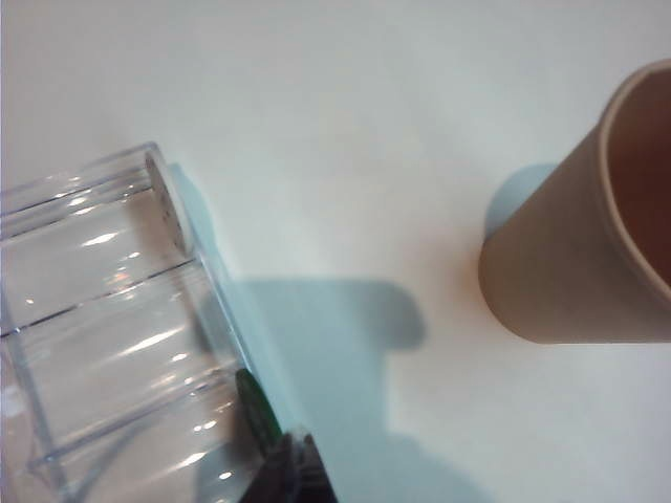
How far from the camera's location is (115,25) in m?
0.208

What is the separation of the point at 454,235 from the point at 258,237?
8.2cm

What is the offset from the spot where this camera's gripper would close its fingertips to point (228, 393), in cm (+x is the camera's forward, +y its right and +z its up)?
(7.4, -3.1, -1.4)

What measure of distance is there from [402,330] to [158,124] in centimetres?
13.0

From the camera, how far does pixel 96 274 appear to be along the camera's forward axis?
6.86 inches

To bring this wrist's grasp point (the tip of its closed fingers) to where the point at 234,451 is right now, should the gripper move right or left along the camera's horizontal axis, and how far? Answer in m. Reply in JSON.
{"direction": "left", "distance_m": 0.028}

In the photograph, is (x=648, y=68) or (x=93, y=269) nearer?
(x=648, y=68)

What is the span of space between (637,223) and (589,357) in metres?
0.057

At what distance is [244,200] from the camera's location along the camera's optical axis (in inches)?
7.57

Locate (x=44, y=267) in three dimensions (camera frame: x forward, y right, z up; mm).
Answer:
(172, -107, -6)

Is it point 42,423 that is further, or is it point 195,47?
point 195,47

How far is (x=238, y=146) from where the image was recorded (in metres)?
0.199

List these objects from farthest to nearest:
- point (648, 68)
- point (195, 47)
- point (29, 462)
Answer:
point (195, 47) > point (29, 462) > point (648, 68)

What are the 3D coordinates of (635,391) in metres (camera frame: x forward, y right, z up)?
(0.193, 0.119, -0.057)

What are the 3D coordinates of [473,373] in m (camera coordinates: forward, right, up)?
(0.186, 0.051, -0.048)

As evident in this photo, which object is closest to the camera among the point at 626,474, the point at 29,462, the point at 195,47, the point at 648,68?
the point at 648,68

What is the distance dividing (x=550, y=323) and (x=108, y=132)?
7.22 inches

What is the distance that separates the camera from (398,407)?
178 millimetres

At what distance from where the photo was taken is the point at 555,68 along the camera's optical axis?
235mm

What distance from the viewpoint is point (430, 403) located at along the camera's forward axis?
0.180 m

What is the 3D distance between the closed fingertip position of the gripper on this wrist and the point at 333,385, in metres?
0.082

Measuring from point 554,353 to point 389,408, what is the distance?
0.072 metres

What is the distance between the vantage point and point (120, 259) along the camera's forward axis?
177 millimetres

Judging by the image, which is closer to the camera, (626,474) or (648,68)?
(648,68)

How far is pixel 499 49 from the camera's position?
0.234 m

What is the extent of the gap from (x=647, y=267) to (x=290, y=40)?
0.176m

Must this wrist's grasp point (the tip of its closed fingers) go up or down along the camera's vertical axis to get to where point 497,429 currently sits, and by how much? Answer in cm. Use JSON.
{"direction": "down", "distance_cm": 3.1}
